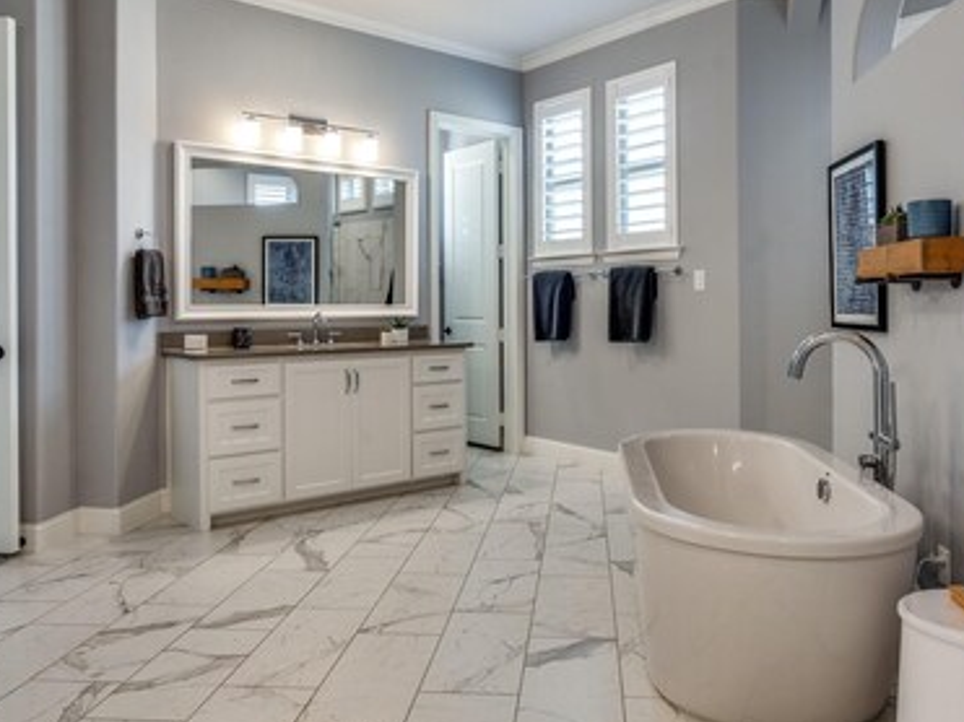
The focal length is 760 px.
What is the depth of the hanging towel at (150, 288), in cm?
370.0
